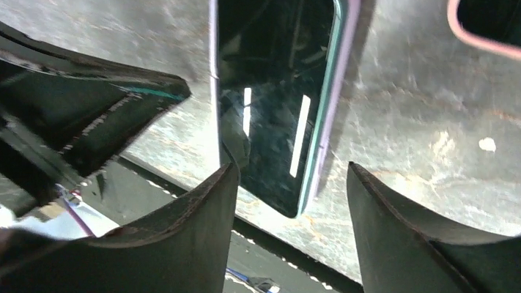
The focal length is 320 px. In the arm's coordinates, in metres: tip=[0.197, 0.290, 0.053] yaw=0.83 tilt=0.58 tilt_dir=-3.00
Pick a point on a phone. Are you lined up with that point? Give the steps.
Phone: pixel (285, 4)
Going straight down, the gripper lands at: (316, 140)
Offset right in the picture ≈ -0.017 m
Offset up in the picture ≈ 0.069 m
Picture right, in the arm's axes = (cos(yaw), sin(yaw)) = (cos(0.83), sin(0.83)) = (0.675, 0.738)
Picture up, in the arm's axes = (-sin(yaw), cos(yaw)) = (-0.738, 0.675)
Move = offset right × picture right + offset up × picture up = -0.017 × (0.675, 0.738) + 0.069 × (-0.738, 0.675) = (-0.062, 0.034) m
Target = tip + move = (0.197, 0.290) + (-0.062, 0.034) = (0.135, 0.324) m
Distance to move = √((-0.062)² + 0.034²) = 0.071 m
Lined up (within 0.02 m)? 0.071 ≥ 0.02, so no
